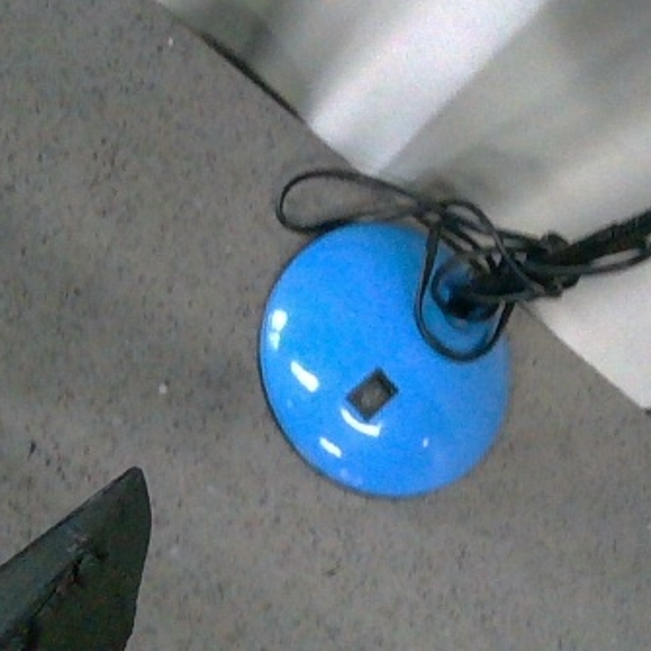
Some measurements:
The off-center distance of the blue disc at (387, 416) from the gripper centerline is 10 millimeters left.
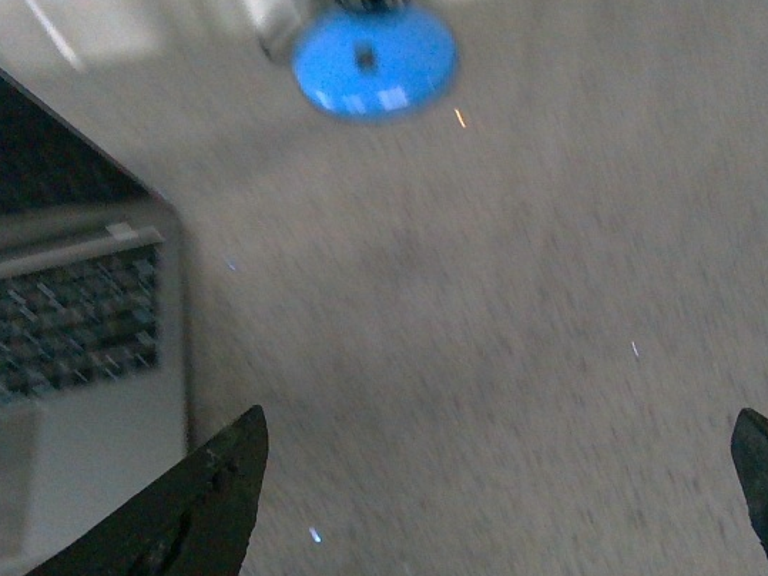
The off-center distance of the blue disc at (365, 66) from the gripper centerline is 68 millimeters left.
